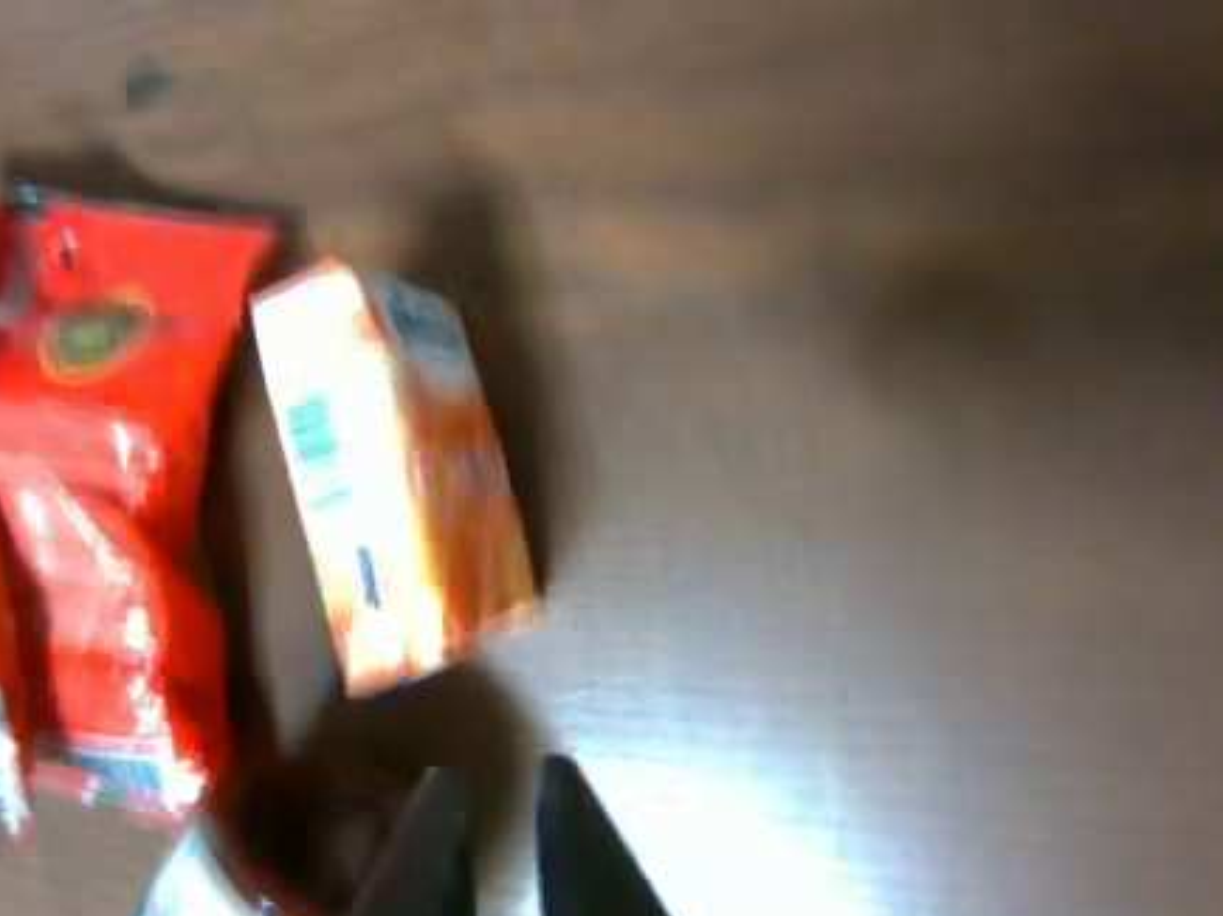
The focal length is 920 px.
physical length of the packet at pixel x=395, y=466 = 7.4 cm
